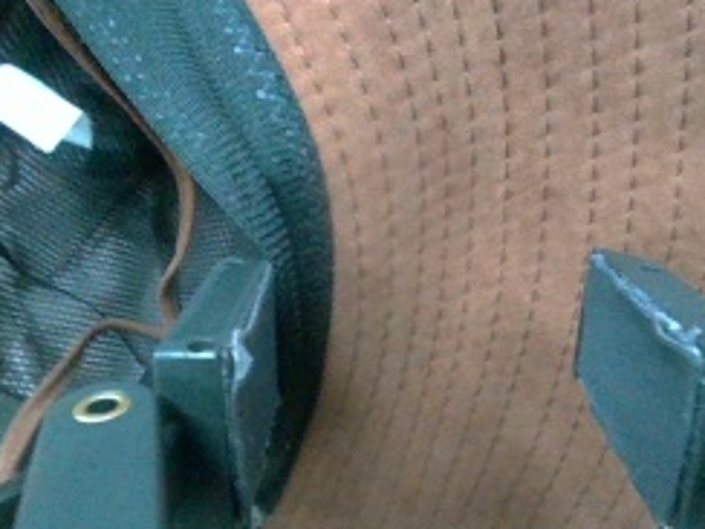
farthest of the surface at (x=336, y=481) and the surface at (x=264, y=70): The surface at (x=336, y=481).
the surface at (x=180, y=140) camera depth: 13.4 cm.
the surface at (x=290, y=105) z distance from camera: 12.2 cm.
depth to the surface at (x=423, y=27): 12.0 cm.
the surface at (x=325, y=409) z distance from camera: 13.8 cm.
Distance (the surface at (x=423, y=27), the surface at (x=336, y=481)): 10.1 cm.
